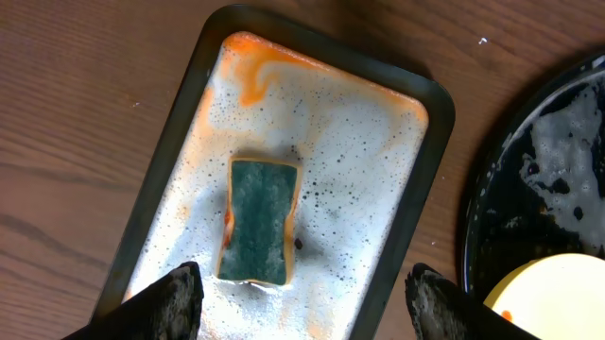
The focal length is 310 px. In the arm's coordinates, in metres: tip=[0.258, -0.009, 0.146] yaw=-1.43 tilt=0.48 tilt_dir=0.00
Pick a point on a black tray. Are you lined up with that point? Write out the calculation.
Black tray: pixel (567, 161)
Spot straight below the gripper: (290, 220)
Offset right in the picture ~ 0.235 m
Offset up in the picture ~ 0.046 m
Picture right, in the arm's axes = (cos(yaw), sin(yaw)) = (cos(-1.43), sin(-1.43)) = (0.140, -0.990)
Picture up, in the arm's axes = (-sin(yaw), cos(yaw)) = (0.990, 0.140)
Move = offset right * picture right + offset up * picture up = 0.235 * (0.140, -0.990) + 0.046 * (0.990, 0.140) = (0.078, -0.226) m
Goal = tip + move = (0.258, -0.009) + (0.078, -0.226) = (0.336, -0.235) m
Distance to move = sqrt(0.078**2 + (-0.226)**2) = 0.239 m
Lined up (within 0.02 m)? 0.239 >= 0.02, so no
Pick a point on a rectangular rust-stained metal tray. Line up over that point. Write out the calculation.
Rectangular rust-stained metal tray: pixel (422, 189)
Spot straight below the gripper: (290, 220)
Offset right in the picture ~ 0.109 m
Offset up in the picture ~ 0.022 m
Picture right, in the arm's axes = (cos(yaw), sin(yaw)) = (cos(-1.43), sin(-1.43)) = (0.140, -0.990)
Picture up, in the arm's axes = (-sin(yaw), cos(yaw)) = (0.990, 0.140)
Move = offset right * picture right + offset up * picture up = 0.109 * (0.140, -0.990) + 0.022 * (0.990, 0.140) = (0.037, -0.105) m
Goal = tip + move = (0.258, -0.009) + (0.037, -0.105) = (0.295, -0.114) m
Distance to move = sqrt(0.037**2 + (-0.105)**2) = 0.111 m
Lined up already (within 0.02 m)? 0.111 >= 0.02, so no
